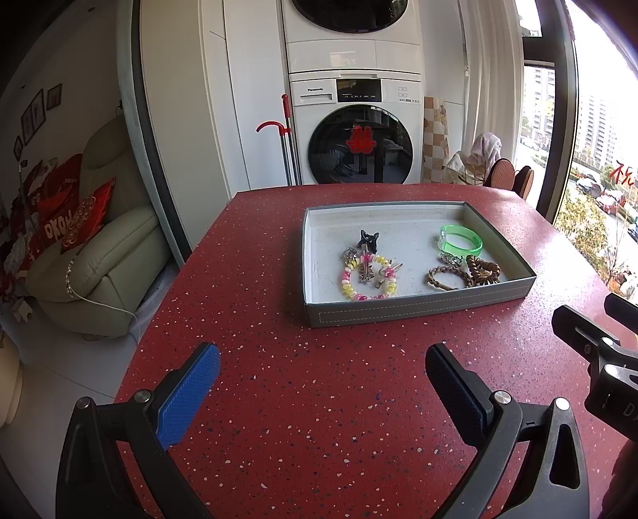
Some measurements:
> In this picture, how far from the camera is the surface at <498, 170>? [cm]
around 64.0 cm
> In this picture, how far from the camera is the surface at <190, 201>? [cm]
around 86.4 cm
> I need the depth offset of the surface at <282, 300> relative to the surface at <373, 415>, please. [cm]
around 11.0 cm
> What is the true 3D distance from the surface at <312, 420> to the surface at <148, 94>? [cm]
around 106.1 cm
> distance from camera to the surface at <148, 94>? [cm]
around 54.7 cm
